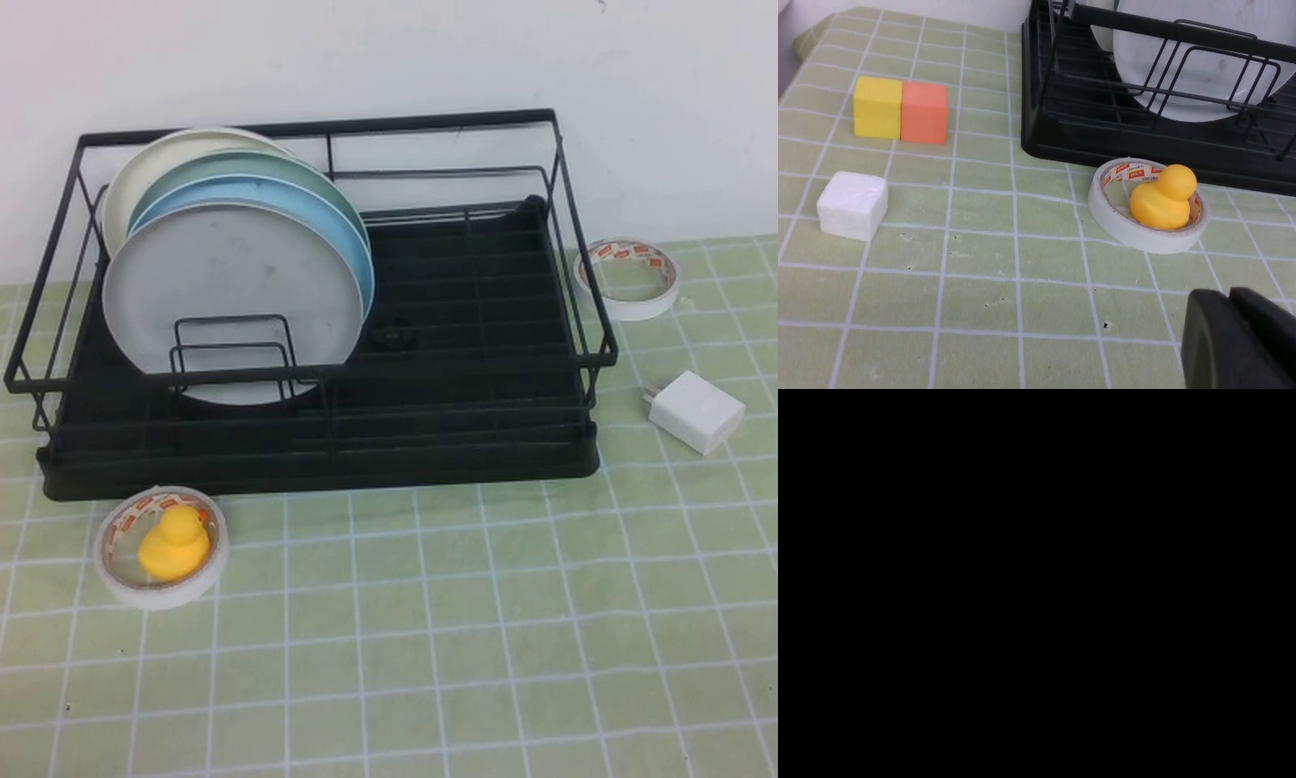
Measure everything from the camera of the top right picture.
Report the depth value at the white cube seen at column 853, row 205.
32 centimeters

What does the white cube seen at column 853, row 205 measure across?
5 centimeters

